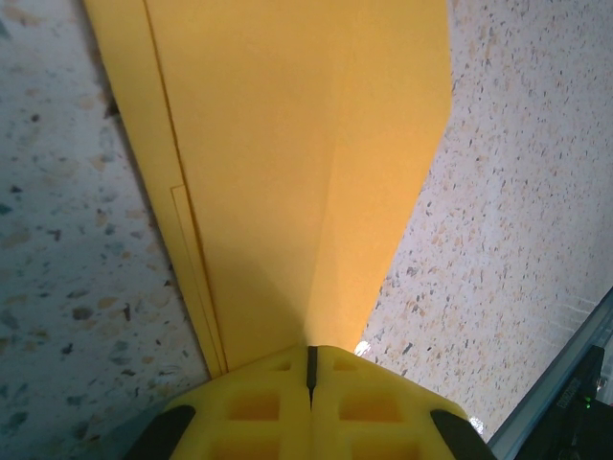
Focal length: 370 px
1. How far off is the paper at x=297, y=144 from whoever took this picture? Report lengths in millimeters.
Maybe 82 mm.
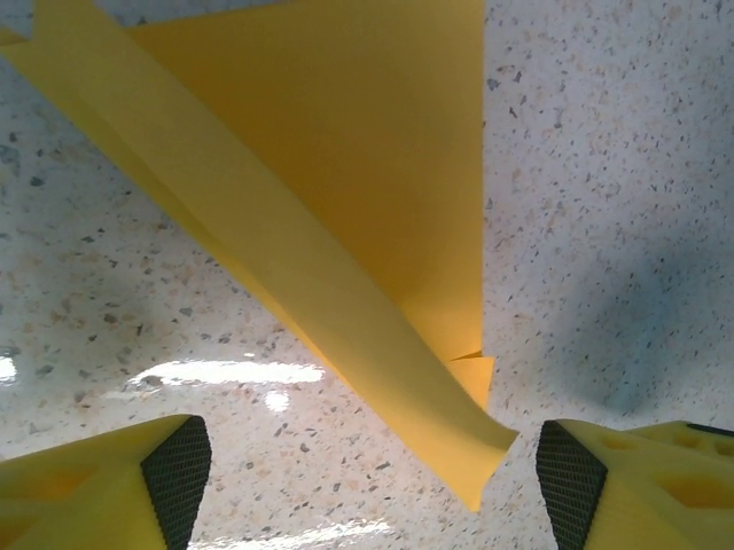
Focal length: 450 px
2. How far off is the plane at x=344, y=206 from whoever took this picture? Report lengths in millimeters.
Maybe 119 mm.
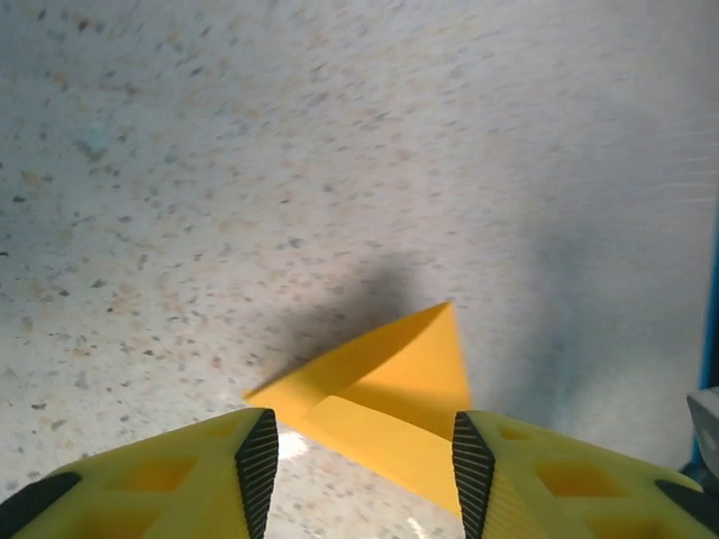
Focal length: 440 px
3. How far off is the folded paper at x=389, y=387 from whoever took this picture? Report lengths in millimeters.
Maybe 161 mm.
